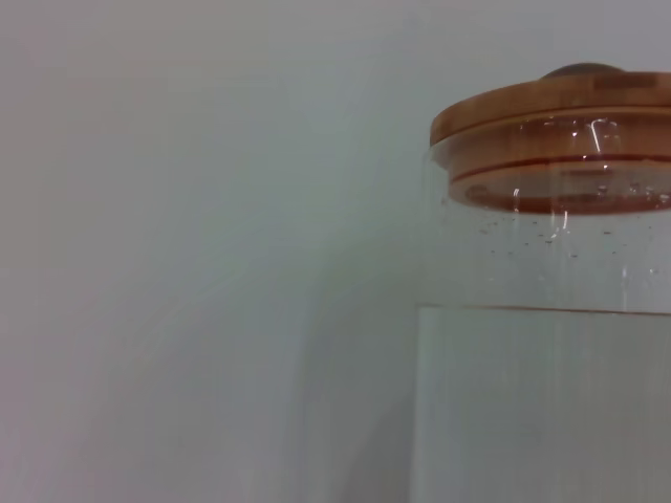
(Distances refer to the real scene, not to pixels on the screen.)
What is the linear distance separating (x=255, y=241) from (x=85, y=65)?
0.152 meters

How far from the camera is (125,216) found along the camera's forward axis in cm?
38.7

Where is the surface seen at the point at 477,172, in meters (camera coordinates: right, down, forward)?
(0.065, -0.036, 0.279)

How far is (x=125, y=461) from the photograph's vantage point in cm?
37.4

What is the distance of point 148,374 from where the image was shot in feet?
1.242

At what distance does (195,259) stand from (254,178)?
6.0 centimetres

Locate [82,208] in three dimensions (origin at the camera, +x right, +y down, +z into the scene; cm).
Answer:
(-14.8, -2.8, 38.8)

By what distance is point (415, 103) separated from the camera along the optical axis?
385mm

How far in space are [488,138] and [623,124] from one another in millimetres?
51

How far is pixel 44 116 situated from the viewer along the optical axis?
1.294 ft

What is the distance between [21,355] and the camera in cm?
37.9

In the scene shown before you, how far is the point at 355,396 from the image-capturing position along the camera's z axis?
1.224ft

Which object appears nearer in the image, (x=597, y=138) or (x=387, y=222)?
(x=597, y=138)

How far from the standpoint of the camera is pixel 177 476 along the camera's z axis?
37.2cm

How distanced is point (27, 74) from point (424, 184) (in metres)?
0.252

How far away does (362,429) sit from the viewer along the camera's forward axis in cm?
37.2

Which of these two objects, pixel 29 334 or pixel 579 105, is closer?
pixel 579 105

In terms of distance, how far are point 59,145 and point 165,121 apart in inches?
2.60

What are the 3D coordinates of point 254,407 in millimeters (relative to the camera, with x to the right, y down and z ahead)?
(-43, 90, 375)

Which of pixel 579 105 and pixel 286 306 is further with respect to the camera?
pixel 286 306

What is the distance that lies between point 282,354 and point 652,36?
0.950 feet
